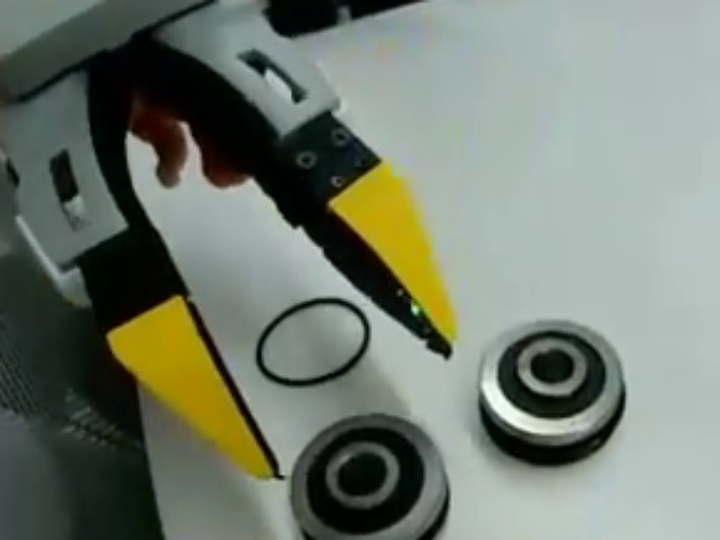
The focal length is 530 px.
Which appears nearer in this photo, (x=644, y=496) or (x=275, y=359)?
(x=644, y=496)

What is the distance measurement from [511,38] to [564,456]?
393mm

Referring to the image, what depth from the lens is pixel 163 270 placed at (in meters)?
0.12

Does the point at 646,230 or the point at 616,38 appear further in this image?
the point at 616,38

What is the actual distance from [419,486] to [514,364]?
1.80 inches

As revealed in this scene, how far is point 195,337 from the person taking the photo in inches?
4.45

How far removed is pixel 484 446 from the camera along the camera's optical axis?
0.484 ft

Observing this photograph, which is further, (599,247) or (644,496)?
(599,247)

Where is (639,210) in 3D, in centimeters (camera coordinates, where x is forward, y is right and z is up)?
(21.2, 12.5, 2.8)

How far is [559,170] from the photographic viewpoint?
24.7 centimetres

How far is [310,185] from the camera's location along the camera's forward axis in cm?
12.9

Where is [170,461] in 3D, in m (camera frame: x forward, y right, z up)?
(0.168, -0.067, -0.067)

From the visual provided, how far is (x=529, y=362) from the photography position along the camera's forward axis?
0.466 feet

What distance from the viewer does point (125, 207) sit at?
12.5cm

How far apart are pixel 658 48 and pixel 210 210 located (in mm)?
368

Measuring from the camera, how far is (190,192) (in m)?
0.32

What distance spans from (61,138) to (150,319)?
6.0 centimetres
